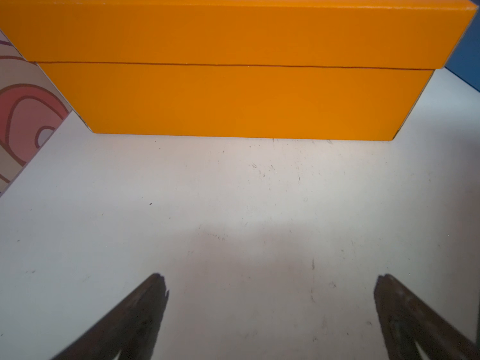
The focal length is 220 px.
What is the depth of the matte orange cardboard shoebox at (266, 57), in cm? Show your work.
Real span ~ 33.1 cm
Endpoints: (25, 57), (447, 57)
Span in the image = 447 - 25 = 422 px
Distance from the camera = focal length * real span / span in the image = 220 * 33.1 / 422 = 17.3 cm
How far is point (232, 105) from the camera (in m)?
0.203
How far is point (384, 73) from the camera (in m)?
0.176
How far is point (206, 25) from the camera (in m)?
0.153
